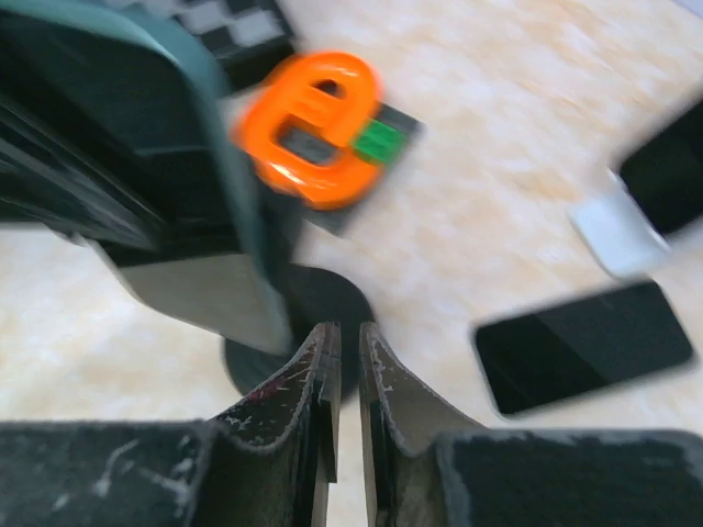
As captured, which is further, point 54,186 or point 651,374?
point 651,374

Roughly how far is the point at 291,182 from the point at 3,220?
25.3 centimetres

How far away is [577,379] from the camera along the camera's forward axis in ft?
1.06

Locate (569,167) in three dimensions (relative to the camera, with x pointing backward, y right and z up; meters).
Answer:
(-0.396, 0.184, 0.081)

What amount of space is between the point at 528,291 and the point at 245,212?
0.936 feet

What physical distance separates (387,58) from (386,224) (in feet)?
0.59

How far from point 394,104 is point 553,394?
27.9cm

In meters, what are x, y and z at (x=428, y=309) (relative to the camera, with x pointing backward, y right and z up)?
(-0.359, 0.059, -0.034)

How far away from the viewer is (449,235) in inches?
14.99

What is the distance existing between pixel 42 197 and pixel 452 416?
0.388 feet

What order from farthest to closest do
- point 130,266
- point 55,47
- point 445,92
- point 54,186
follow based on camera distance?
1. point 445,92
2. point 130,266
3. point 54,186
4. point 55,47

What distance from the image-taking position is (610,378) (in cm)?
32.2

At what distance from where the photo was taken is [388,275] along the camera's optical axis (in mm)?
372

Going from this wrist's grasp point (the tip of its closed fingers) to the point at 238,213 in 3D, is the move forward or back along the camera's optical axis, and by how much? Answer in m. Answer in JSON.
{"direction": "back", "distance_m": 0.023}

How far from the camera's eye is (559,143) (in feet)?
1.33

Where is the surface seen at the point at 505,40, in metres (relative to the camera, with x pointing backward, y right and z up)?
(-0.455, 0.149, 0.216)

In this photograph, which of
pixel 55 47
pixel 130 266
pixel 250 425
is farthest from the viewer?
pixel 130 266

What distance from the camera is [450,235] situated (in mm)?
381

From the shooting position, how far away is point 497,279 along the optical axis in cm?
36.4

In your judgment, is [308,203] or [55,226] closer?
[55,226]

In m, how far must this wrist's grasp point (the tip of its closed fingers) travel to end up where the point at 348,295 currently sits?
0.21

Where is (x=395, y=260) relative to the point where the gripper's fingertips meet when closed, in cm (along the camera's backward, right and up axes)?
(-22.7, 3.6, 2.4)

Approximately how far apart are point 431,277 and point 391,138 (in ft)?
0.38

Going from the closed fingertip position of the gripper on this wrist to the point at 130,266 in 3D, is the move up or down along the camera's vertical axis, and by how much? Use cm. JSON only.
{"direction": "up", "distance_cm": 2.1}

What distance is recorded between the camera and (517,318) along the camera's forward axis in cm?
34.5

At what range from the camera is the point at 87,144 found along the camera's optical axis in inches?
4.59

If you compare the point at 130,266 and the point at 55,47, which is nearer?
the point at 55,47
